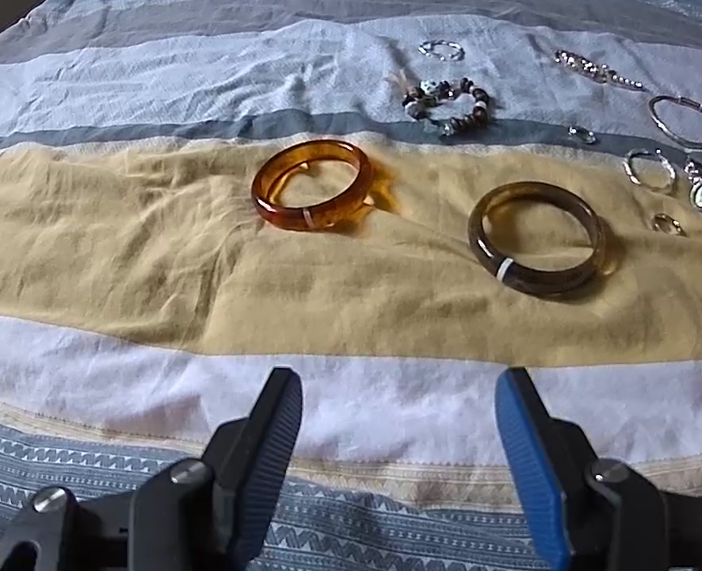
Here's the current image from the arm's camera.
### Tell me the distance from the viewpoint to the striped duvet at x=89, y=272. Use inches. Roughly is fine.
11 in.

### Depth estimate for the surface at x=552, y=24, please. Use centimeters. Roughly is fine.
42 cm.

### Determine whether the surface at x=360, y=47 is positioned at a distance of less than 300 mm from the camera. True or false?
False.

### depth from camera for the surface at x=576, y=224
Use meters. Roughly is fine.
0.25 m.

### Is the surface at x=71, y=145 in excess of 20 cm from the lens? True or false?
True.

